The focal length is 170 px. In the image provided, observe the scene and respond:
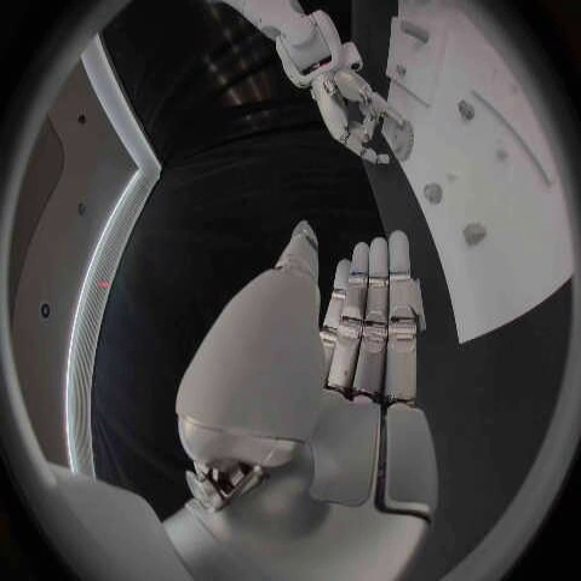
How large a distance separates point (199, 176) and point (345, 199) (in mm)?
1106

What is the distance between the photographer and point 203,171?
3.513ft

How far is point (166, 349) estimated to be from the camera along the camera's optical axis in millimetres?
623

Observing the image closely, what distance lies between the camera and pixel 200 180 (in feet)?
3.369

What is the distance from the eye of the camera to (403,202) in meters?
0.264

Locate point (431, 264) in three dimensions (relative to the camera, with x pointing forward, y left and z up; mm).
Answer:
(197, -210, 33)

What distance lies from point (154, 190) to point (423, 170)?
182.9 centimetres

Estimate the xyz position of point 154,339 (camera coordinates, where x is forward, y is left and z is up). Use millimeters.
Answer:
(639, 703, -192)

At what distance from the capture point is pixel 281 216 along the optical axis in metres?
0.848

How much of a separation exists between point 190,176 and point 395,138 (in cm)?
143.8

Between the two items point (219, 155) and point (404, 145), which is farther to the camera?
point (219, 155)

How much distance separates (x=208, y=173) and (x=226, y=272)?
0.807 metres

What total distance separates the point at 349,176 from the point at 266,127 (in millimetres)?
862

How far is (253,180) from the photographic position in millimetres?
970

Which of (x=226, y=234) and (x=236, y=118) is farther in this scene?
(x=236, y=118)

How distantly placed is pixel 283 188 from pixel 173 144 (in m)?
1.303

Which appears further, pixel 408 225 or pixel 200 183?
pixel 200 183

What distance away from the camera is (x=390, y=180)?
0.304 metres

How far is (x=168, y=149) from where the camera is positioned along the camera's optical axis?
1108 mm

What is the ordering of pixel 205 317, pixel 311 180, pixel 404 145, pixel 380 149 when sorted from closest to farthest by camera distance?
pixel 404 145 → pixel 380 149 → pixel 205 317 → pixel 311 180

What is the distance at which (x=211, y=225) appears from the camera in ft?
2.792

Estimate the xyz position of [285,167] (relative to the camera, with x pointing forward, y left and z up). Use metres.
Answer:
(1.009, 0.059, 0.684)

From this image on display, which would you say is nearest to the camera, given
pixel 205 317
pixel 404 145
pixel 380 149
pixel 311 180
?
pixel 404 145
